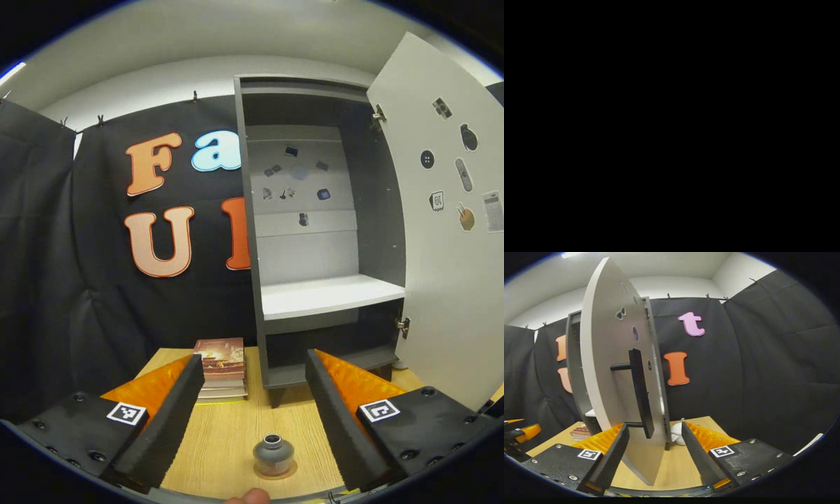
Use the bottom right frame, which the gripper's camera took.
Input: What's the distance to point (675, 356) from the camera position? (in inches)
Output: 36.0 in
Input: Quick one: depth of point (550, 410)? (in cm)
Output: 75.6 cm
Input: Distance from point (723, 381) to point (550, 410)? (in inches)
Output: 66.6 in
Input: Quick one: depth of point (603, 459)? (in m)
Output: 0.061 m
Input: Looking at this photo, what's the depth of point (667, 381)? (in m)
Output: 0.947 m
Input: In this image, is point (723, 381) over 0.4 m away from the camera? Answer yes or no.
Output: Yes
